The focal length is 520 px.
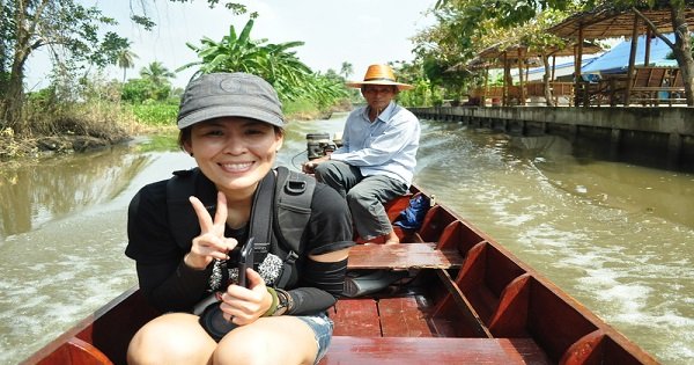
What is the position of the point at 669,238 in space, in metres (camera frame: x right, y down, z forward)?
(3.57, 0.62, 5.72)

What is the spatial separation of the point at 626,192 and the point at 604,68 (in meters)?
13.1

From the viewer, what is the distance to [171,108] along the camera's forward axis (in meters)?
30.9

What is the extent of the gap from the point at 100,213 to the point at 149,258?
7009 mm

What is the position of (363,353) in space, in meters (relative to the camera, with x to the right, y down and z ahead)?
(0.06, 0.63, 1.90)

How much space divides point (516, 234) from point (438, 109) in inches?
1060

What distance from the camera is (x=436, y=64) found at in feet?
85.8

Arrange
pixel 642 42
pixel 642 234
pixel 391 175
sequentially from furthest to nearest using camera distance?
pixel 642 42, pixel 642 234, pixel 391 175

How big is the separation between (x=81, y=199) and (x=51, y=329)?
5.60m

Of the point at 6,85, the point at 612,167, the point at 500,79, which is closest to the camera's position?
the point at 612,167

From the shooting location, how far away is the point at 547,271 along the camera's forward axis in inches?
194

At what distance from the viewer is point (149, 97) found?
47031 mm

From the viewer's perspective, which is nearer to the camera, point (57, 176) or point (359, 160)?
point (359, 160)

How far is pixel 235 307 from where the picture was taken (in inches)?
49.9

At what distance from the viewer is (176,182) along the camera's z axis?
1583 mm

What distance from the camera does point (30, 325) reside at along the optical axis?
161 inches

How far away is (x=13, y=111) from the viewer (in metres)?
13.5

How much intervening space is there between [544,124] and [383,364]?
49.8 feet

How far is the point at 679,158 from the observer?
9.10 m

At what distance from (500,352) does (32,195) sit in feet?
32.3

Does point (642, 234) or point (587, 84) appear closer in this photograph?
point (642, 234)

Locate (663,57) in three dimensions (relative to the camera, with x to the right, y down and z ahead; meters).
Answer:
(12.19, -4.81, 19.91)

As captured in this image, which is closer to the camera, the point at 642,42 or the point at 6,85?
the point at 6,85
